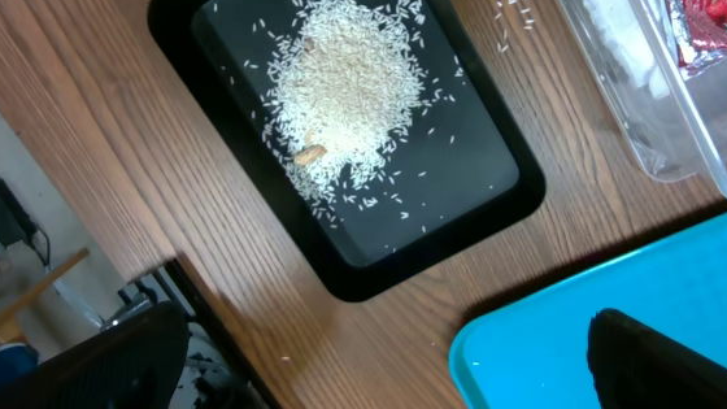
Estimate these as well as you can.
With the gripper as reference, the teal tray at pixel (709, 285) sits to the right.
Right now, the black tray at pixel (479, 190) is 26.2 centimetres from the gripper tips.
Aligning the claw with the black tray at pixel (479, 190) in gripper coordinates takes 7.3 centimetres right and 8.9 centimetres down.
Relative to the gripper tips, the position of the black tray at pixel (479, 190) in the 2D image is higher.
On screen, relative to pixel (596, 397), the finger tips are higher.
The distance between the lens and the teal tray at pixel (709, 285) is 35.2 centimetres.
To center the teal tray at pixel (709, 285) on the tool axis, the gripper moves 26.9 centimetres right and 16.4 centimetres down.
